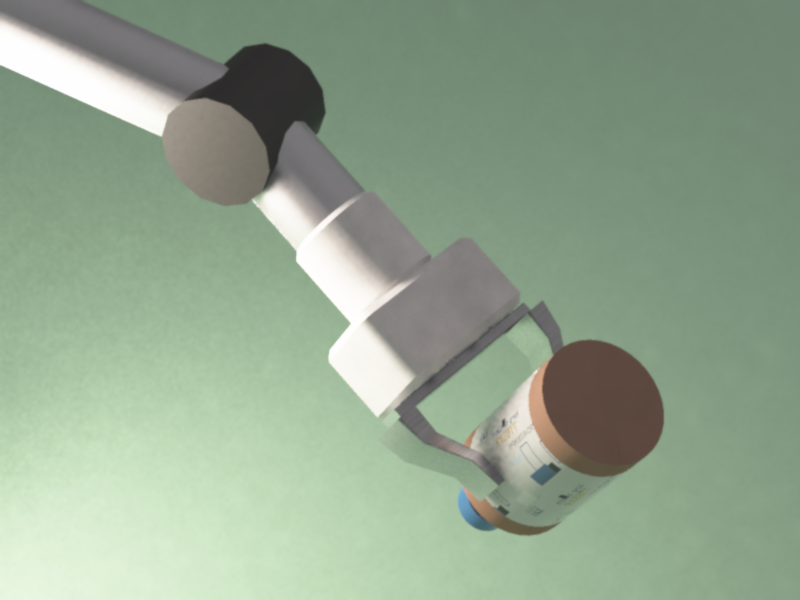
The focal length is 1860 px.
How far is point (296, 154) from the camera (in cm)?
95.4
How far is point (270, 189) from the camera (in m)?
0.96
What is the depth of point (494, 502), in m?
0.94
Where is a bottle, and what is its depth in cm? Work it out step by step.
Location: (564, 437)
Edges: (510, 396), (599, 492)
Apparent size = √((599 - 510)² + (492 - 396)²) = 131 px
Actual size ≈ 6.4 cm
Depth = focal length · actual size / apparent size = 1860 · 6.4 / 131 = 90.9 cm
